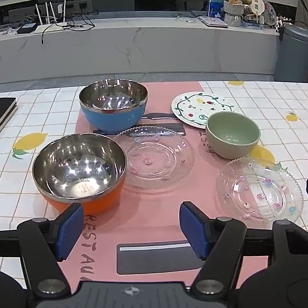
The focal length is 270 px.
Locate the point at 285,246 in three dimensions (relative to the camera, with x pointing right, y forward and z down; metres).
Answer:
(0.044, 0.078, 0.031)

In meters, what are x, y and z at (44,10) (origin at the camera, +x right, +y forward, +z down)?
(-0.684, 1.439, -0.918)

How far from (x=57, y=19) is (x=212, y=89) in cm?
131.8

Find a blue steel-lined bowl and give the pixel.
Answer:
(113, 105)

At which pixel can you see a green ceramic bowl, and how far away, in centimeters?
[232, 134], 48.5 centimeters

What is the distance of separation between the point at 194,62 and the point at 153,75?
0.903 feet

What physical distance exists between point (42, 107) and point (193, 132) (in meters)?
0.341

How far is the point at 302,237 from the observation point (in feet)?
0.276

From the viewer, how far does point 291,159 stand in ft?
1.537

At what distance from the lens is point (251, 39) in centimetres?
154.7

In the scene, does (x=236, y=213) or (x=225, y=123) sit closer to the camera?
(x=236, y=213)

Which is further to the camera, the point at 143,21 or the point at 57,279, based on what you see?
the point at 143,21

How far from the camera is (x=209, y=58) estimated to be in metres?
1.610

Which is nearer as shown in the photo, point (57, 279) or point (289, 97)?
point (57, 279)

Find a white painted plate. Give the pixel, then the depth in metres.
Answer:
[201, 109], 0.573 metres

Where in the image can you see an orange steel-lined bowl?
[80, 175]

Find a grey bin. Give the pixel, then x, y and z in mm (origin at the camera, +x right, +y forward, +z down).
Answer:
(297,52), at (897, 1408, -606)

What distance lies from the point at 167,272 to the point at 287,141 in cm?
36.9

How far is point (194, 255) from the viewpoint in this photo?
1.063 ft

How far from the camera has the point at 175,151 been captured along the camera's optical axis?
1.548ft

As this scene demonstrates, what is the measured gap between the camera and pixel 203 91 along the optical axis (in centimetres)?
65.1

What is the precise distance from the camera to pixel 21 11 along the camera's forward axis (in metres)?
1.447
